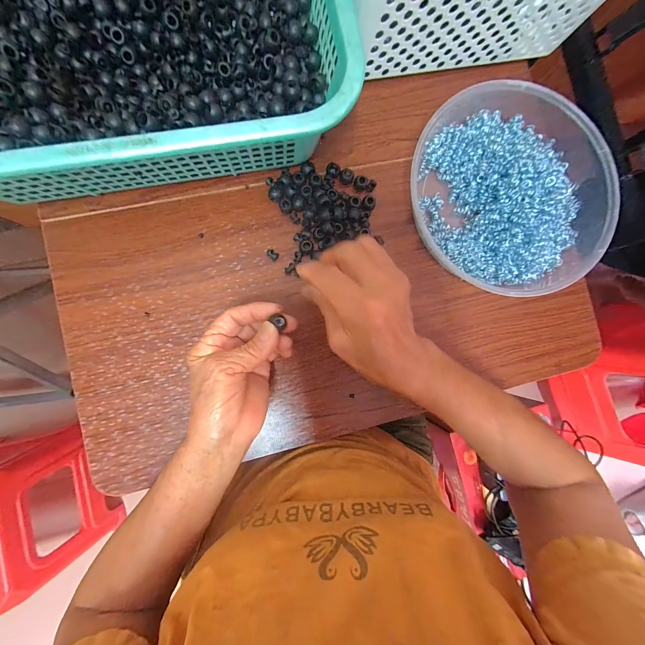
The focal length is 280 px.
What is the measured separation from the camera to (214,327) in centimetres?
23.4

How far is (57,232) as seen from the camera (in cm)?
27.8

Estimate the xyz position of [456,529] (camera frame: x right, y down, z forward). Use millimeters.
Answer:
(112, 173, 231)

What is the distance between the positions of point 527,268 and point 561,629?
0.29 metres

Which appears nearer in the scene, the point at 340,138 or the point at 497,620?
the point at 497,620

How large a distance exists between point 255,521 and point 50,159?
12.40 inches

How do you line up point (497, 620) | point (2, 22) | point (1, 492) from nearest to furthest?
point (497, 620) → point (2, 22) → point (1, 492)

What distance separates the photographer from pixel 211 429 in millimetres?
205

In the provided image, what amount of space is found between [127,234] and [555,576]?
0.46 meters

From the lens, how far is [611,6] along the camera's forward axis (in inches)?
14.22

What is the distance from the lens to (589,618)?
15.9cm

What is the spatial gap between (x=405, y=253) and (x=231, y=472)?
0.28 m

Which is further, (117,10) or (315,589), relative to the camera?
(117,10)

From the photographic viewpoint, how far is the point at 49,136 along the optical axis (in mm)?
217

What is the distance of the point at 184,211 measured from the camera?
0.968ft

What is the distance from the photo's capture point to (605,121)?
39.1cm

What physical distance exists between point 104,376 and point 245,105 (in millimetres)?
295

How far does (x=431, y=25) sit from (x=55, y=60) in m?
0.35

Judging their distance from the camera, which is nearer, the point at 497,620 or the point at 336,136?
the point at 497,620

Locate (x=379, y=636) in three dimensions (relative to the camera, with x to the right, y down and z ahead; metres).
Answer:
(0.033, 0.181, 0.160)

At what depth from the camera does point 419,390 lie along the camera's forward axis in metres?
0.21

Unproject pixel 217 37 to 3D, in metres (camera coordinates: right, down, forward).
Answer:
(-0.102, -0.277, 0.269)

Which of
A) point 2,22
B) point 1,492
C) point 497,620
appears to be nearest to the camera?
point 497,620
